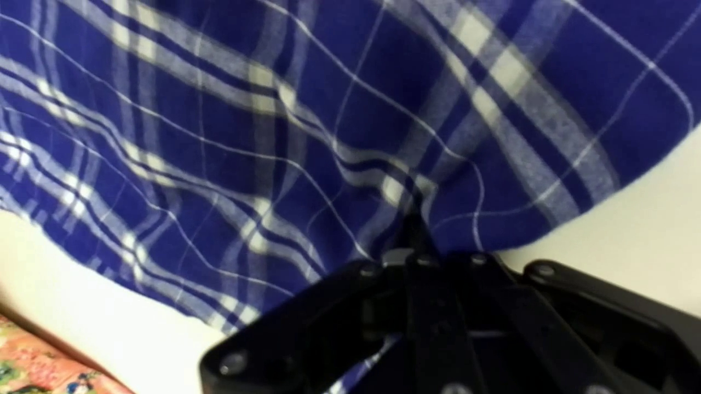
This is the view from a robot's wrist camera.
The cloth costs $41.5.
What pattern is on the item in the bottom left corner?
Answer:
It has a multicoloured, floral-looking print.
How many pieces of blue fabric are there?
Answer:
Just one.
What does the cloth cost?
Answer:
The cloth costs $41.5.
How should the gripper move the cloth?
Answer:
Keep a firm pinch and lift slowly.
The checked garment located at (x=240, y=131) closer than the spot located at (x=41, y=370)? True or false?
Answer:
True
